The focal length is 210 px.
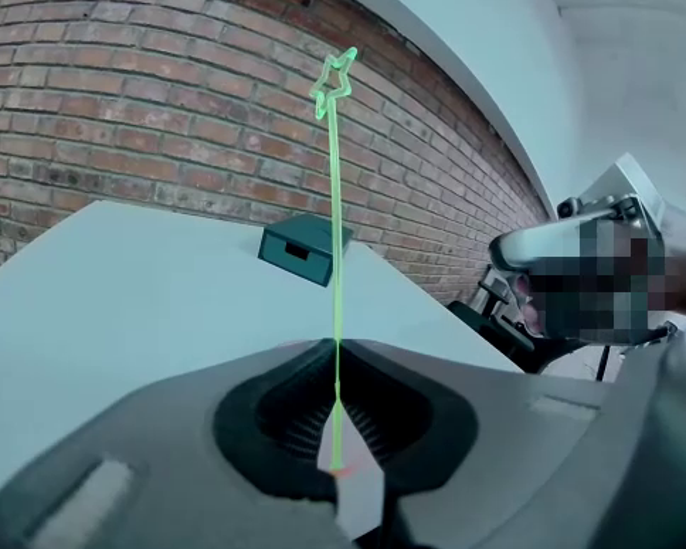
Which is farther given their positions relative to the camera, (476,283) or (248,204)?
(476,283)

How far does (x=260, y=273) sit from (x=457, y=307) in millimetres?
1151

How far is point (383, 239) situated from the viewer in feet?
2.621

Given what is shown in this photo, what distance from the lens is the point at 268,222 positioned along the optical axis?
559mm

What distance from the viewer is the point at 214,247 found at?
37.8 centimetres

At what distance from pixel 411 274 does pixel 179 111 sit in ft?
3.428

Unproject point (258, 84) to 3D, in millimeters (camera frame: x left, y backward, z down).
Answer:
(195, -355, -436)

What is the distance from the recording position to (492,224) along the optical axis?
1.202 m

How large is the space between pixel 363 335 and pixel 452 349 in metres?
0.172

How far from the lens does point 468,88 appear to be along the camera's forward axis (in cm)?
52.7

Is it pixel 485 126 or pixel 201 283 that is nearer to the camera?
pixel 201 283

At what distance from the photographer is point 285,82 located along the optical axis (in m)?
0.379

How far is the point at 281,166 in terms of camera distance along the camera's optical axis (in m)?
0.493

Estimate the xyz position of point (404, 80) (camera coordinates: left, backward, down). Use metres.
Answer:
(-0.206, -0.495, -0.601)

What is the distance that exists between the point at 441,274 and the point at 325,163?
91.2 centimetres

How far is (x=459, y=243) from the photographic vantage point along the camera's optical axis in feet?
3.585

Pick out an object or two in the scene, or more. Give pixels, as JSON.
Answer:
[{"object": "pale green star stick", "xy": [333, 203]}]
